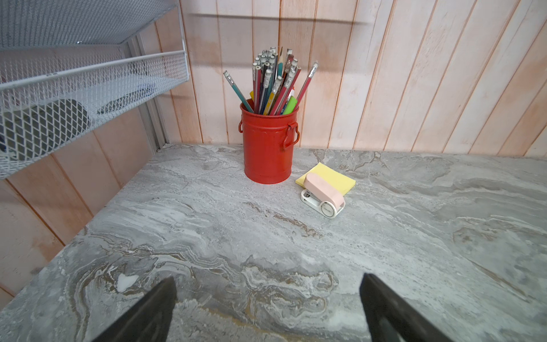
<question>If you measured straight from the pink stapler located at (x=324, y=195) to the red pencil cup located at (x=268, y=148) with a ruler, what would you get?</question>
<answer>About 106 mm.</answer>
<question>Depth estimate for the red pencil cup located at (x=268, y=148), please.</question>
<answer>About 297 mm.</answer>
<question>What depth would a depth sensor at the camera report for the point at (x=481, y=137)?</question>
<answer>About 449 mm.</answer>
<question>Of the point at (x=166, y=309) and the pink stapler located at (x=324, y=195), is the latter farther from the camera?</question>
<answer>Yep.</answer>
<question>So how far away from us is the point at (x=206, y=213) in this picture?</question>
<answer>About 277 mm.</answer>
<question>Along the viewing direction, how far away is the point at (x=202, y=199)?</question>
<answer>About 299 mm.</answer>
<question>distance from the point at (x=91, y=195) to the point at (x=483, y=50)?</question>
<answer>About 747 mm.</answer>
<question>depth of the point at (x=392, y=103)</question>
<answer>About 421 mm.</answer>
